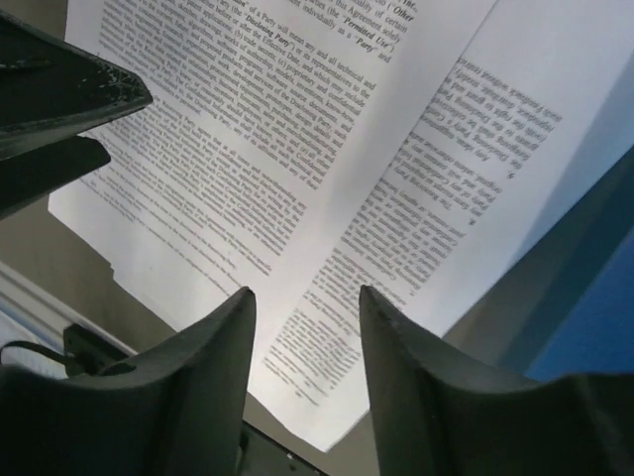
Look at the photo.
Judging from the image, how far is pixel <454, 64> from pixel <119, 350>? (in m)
Approximately 0.337m
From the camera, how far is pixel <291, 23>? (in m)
Approximately 0.177m
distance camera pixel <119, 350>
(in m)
Approximately 0.338m
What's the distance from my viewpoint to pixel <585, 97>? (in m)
Approximately 0.142m
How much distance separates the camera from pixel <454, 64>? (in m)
Approximately 0.155m
